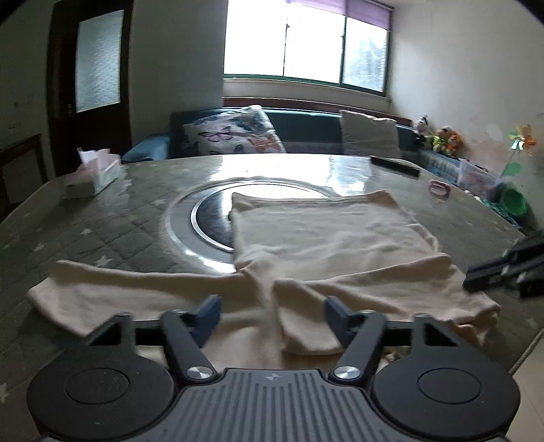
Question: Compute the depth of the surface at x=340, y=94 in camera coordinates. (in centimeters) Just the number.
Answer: 257.5

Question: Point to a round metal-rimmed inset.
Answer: x=211, y=218

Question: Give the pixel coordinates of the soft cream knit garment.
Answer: x=326, y=238

